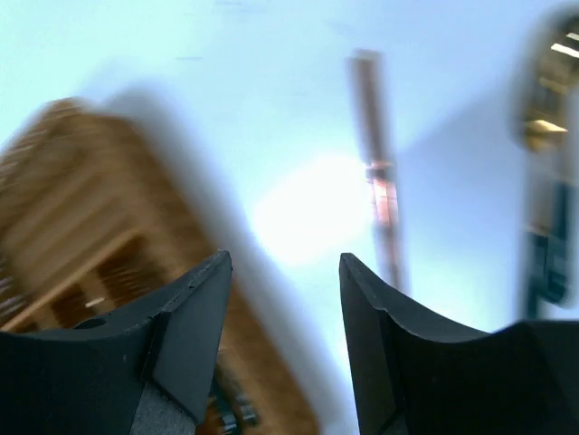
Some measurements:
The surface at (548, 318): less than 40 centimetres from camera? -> yes
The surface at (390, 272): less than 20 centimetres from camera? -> no
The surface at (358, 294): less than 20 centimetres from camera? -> yes
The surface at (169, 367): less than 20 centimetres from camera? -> yes
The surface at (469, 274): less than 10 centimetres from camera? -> no
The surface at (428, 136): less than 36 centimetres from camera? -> yes
